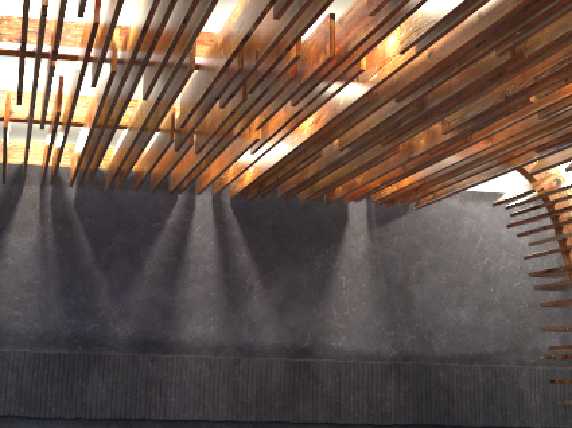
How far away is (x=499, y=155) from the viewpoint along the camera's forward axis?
731 cm

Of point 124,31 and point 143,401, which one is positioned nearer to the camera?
point 124,31

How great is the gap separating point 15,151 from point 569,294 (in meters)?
4.56

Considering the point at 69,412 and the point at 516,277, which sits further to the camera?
the point at 516,277

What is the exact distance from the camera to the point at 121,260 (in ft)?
29.8

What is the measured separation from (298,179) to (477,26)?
3.94m

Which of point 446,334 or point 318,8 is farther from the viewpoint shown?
point 446,334

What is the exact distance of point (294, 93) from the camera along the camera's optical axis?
5.82 m

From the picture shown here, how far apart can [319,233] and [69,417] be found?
231 centimetres

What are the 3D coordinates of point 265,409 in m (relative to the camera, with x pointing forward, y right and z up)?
(9.19, -0.15, -1.41)

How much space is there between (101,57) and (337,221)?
455cm

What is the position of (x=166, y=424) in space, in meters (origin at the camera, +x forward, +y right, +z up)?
(9.03, -0.88, -1.50)

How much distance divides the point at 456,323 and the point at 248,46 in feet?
15.3

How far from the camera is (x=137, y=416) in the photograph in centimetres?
896

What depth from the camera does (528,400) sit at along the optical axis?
9659 mm

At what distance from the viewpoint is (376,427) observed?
30.8 feet

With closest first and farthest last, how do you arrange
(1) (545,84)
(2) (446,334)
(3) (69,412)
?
1. (1) (545,84)
2. (3) (69,412)
3. (2) (446,334)

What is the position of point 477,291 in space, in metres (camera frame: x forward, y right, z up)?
(9.71, 1.51, -0.59)

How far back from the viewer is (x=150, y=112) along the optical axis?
248 inches

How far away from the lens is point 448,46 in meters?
5.05

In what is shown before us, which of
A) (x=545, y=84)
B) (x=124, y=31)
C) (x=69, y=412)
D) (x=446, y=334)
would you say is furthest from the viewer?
(x=446, y=334)

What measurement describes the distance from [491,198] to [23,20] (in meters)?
5.87

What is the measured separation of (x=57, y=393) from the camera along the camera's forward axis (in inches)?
349
